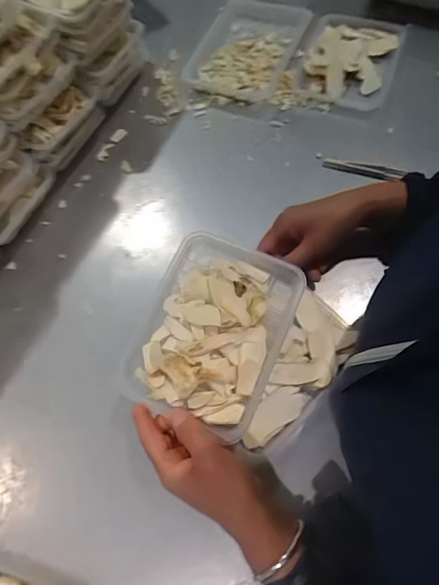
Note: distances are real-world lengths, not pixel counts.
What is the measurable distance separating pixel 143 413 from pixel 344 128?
0.484m

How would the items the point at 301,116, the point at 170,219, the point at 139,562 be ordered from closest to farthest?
the point at 139,562
the point at 170,219
the point at 301,116

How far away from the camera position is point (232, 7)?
68.0 cm

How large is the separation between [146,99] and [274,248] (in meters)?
0.369

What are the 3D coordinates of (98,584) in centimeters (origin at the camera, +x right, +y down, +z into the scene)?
(-11.5, 27.6, 38.2)

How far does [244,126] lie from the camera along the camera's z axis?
0.608 m

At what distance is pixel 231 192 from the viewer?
0.586m

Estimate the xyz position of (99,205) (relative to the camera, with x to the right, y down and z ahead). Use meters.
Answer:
(-0.175, -0.128, 0.591)

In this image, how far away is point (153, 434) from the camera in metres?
0.364

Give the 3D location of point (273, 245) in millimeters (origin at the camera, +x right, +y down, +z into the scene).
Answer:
(64, -55, 480)

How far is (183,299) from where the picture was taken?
0.415 m

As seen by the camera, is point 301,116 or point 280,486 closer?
point 280,486

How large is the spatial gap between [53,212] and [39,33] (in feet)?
0.712

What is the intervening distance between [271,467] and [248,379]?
103mm

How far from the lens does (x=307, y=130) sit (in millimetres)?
598

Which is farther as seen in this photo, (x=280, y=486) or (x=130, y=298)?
(x=130, y=298)

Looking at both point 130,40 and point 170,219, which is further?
point 130,40

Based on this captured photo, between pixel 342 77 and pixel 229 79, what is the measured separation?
0.575ft

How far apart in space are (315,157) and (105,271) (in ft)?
1.111

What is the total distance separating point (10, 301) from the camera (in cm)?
52.4

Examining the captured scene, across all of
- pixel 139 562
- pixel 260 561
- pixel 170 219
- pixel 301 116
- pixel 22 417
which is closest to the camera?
pixel 260 561

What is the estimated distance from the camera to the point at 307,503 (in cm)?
40.4

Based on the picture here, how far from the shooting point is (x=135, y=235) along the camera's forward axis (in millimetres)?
553
